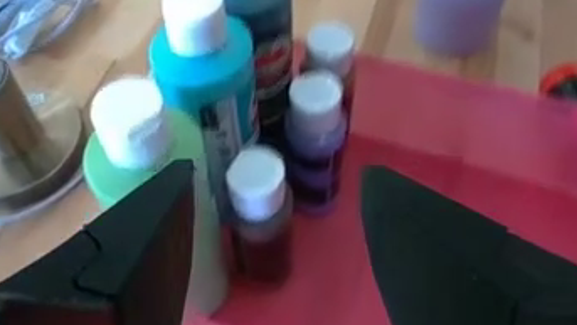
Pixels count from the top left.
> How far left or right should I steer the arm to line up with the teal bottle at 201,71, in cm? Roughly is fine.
2 cm left.
